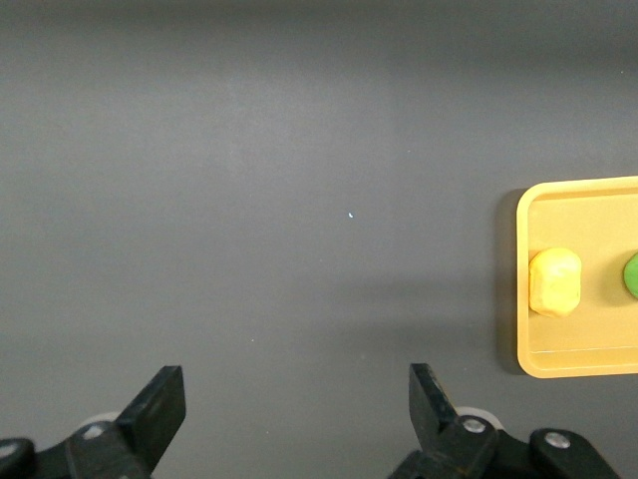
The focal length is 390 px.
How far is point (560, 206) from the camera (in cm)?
51.8
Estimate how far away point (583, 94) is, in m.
0.500
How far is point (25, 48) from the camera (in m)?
0.511
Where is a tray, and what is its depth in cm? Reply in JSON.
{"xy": [588, 217], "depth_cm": 51.8}
